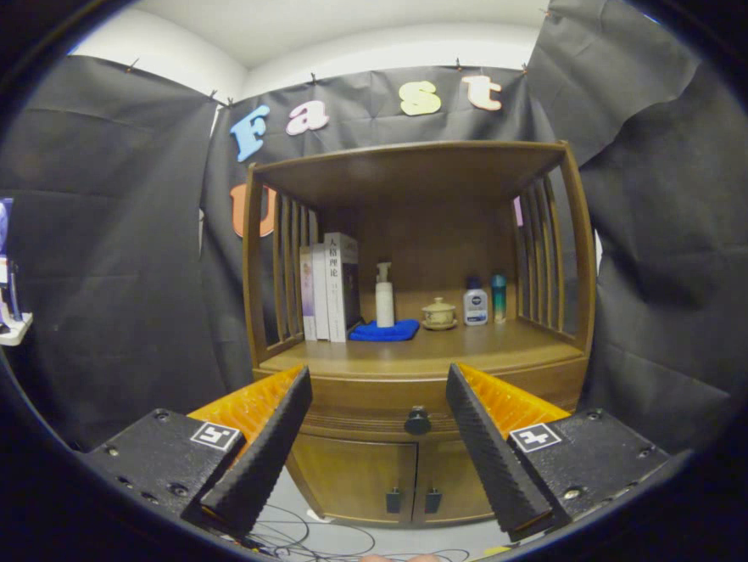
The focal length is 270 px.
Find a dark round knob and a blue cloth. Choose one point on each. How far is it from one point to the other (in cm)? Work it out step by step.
Dark round knob: at (417, 424), depth ≈ 31.0 cm
Blue cloth: at (365, 334), depth ≈ 57.7 cm
Gap across the image ≈ 11.7 cm
Depth gap = 57.7 - 31.0 = 26.7 cm
Total distance = √(gap across the image² + depth gap²) = √(11.7² + 26.7²) = 29.2 cm
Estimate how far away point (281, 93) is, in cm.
120.1
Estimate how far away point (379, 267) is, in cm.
69.4
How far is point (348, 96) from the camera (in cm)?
113.8
